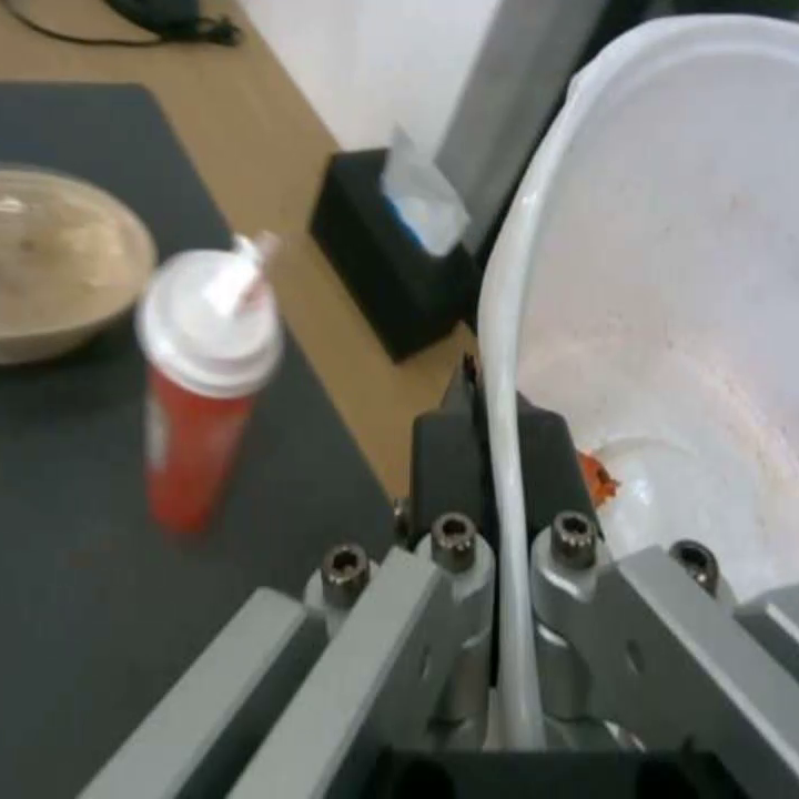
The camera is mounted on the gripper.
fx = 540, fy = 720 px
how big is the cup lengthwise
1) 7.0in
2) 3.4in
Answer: 1
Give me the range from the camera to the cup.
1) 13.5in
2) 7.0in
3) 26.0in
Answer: 1
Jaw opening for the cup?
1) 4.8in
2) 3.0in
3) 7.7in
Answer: 2
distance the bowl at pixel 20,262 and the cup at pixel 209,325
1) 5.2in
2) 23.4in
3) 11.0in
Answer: 3
